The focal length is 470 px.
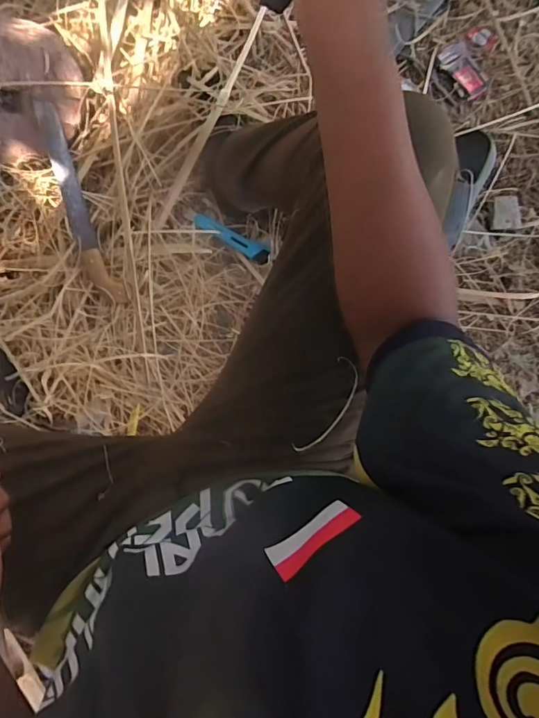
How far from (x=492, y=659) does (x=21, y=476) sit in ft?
1.251

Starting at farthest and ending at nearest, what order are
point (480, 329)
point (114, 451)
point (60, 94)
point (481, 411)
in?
1. point (480, 329)
2. point (60, 94)
3. point (114, 451)
4. point (481, 411)

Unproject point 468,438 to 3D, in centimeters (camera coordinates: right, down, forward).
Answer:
(10.7, 4.3, 24.9)

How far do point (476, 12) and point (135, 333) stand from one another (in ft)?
2.630

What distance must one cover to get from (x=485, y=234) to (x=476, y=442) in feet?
2.097

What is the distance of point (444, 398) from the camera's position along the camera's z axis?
27.5 centimetres

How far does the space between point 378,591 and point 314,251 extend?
288mm

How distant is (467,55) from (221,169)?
1.603 feet

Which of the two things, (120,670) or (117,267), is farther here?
(117,267)

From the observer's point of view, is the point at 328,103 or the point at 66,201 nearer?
the point at 328,103

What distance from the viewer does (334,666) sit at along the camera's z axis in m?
0.188

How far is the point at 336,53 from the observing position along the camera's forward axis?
0.932ft

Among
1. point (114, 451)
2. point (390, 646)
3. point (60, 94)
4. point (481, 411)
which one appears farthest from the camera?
point (60, 94)

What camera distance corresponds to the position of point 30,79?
683mm

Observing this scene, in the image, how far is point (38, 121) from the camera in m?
0.703

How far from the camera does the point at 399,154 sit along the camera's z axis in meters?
0.305

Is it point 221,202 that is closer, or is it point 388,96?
point 388,96

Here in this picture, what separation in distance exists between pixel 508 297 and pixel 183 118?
604 mm

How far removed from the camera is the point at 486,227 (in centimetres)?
77.7

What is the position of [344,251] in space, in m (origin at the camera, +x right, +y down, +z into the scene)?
(0.057, -0.081, 0.352)

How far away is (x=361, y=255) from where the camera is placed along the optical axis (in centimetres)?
34.0

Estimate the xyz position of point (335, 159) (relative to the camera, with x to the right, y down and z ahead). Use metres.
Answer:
(0.046, -0.140, 0.326)

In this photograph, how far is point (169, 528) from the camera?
0.347m
